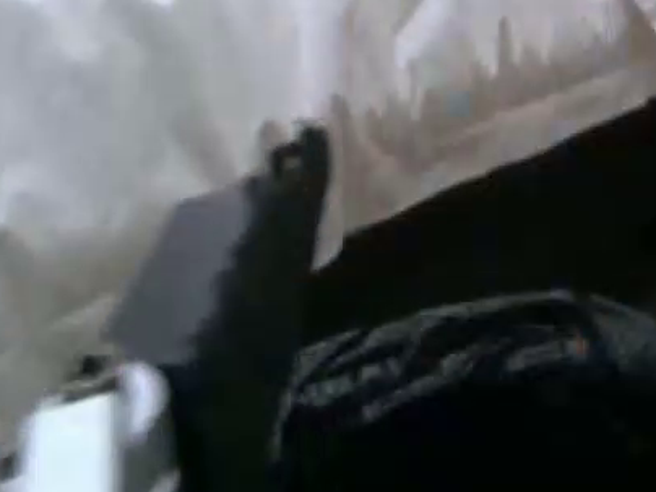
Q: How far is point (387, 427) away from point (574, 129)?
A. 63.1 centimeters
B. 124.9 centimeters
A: A
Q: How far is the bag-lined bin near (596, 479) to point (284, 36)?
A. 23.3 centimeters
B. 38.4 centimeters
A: B
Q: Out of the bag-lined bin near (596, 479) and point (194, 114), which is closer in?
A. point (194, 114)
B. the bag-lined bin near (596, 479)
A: B
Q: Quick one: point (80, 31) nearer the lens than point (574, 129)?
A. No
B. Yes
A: B
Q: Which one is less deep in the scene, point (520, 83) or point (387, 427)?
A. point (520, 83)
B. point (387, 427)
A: B
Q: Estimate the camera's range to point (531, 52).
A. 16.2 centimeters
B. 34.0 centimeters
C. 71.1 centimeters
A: C
